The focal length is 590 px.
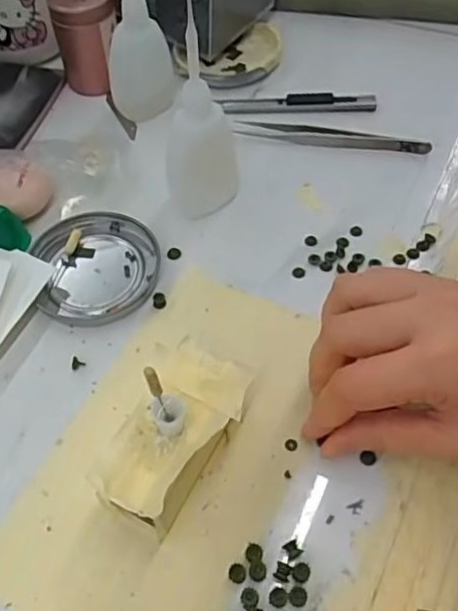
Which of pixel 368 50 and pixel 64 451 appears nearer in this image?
pixel 64 451

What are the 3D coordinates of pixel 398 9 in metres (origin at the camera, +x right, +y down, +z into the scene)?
(0.130, -0.229, 0.482)

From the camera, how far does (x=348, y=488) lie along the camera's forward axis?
0.897 feet

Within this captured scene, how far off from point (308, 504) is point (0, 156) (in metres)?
0.282

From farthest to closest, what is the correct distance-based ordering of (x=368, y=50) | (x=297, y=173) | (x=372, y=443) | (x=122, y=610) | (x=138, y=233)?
(x=368, y=50) → (x=297, y=173) → (x=138, y=233) → (x=372, y=443) → (x=122, y=610)

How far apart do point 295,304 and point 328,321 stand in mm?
69

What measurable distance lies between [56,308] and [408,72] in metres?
0.354

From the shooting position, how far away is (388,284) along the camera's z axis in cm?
26.0

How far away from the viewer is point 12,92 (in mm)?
444

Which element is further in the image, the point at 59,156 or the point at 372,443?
the point at 59,156

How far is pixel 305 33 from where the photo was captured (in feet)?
1.660

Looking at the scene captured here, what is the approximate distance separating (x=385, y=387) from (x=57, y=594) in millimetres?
166

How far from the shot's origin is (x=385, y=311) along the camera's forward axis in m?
0.253

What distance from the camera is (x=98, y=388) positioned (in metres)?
0.306

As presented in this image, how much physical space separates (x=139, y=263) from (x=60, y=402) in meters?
0.097

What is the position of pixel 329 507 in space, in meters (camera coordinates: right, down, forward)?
(0.046, 0.092, 0.269)

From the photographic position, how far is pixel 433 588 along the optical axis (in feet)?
0.819

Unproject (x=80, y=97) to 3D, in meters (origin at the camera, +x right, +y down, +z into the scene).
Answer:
(-0.114, -0.158, 0.453)

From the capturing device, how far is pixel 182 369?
27.4 cm

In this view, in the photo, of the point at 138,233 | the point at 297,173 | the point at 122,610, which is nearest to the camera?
the point at 122,610

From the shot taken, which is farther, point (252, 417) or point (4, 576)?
point (252, 417)

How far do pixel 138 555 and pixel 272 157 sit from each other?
10.60 inches

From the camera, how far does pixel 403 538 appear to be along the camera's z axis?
0.261 metres
